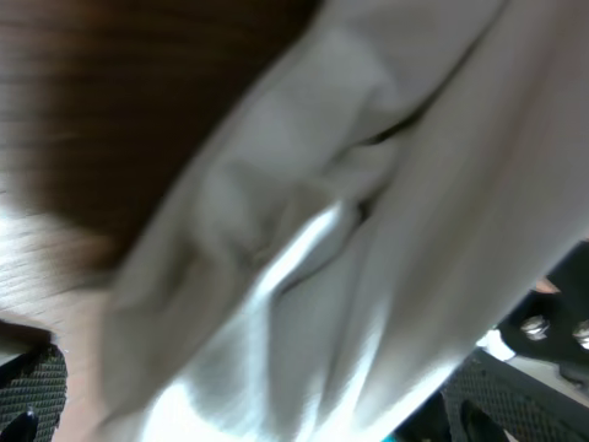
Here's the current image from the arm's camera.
Query: Are my fingertips within 0.1 metres of the white cloth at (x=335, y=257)?
Result: yes
